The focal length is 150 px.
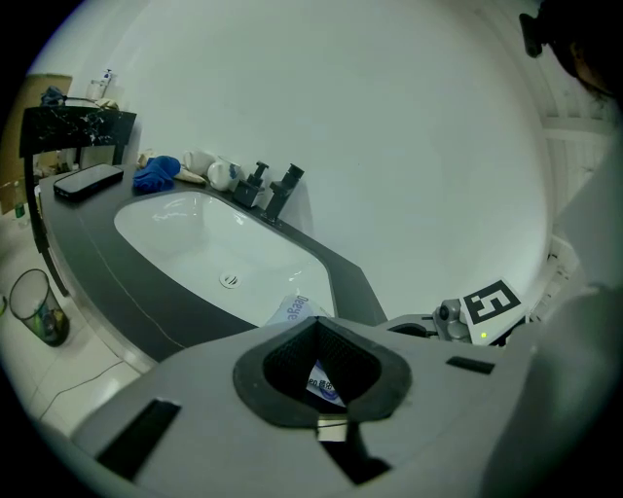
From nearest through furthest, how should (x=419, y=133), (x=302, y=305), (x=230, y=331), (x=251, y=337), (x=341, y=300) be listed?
(x=251, y=337), (x=230, y=331), (x=302, y=305), (x=341, y=300), (x=419, y=133)

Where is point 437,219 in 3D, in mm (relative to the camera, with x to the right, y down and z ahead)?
(508, -117, 485)

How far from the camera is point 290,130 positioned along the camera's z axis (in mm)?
373

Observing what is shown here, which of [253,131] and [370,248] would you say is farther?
[370,248]

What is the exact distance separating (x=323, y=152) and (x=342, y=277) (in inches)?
15.06

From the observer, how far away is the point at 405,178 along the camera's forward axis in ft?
1.41

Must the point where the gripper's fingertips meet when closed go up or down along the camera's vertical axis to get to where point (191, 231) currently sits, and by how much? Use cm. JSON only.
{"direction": "up", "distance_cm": 9.8}

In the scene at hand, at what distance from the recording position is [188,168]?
0.34 m

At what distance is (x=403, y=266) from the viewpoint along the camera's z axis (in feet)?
1.91

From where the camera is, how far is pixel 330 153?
405mm

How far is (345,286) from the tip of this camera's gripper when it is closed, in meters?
0.28

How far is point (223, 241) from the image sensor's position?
0.39 metres

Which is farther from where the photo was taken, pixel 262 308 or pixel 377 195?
pixel 377 195

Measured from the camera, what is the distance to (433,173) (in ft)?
1.35

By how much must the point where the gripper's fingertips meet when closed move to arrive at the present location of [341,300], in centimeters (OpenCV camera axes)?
(5.5, 6.1, 19.8)

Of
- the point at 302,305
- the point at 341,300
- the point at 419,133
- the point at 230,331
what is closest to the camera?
the point at 230,331

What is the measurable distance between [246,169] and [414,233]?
65.2 centimetres

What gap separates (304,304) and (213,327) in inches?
4.40

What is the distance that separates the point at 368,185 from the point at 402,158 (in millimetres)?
158

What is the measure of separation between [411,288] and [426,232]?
296 mm

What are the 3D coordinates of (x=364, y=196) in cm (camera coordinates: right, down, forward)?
(17.5, -17.2, 46.3)

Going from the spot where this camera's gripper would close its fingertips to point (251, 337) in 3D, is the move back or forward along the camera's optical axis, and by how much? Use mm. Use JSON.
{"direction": "back", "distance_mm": 36}

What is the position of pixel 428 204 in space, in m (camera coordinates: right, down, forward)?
(0.445, -0.166, 0.463)

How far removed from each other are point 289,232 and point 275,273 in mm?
133

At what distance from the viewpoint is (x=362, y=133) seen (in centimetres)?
37.8

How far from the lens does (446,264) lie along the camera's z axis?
1.897ft
